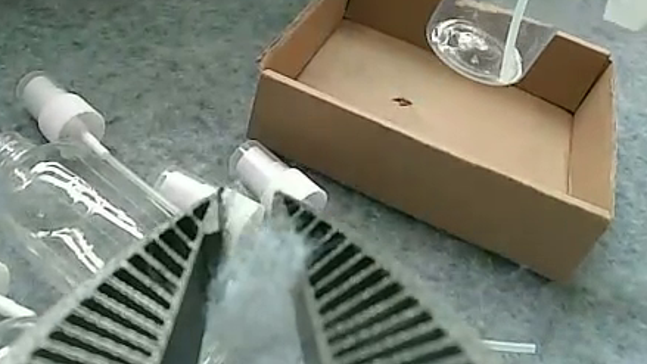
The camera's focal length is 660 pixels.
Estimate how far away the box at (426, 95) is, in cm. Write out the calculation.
Real size ≈ 15.7 cm
Edges: (285, 32), (615, 181)
Apparent size = √((615 − 285)² + (181 − 32)²) = 362 px
Depth = focal length × real size / apparent size = 660 × 15.7 / 362 = 28.6 cm
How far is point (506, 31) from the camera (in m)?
0.223
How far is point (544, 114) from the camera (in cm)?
37.9
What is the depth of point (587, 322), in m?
0.268
